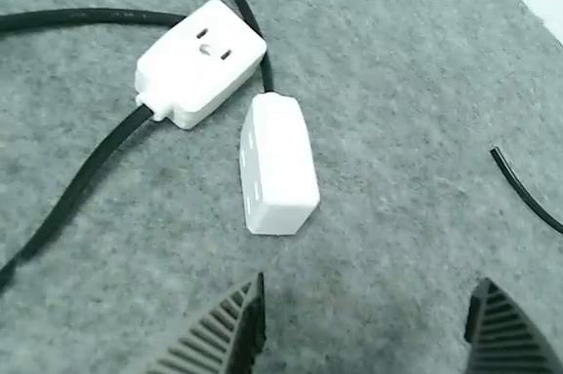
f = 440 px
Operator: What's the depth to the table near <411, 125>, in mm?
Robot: 245 mm
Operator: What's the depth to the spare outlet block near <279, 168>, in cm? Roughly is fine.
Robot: 16 cm
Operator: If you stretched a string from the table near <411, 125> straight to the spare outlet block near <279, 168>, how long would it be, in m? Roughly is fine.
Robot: 0.12 m
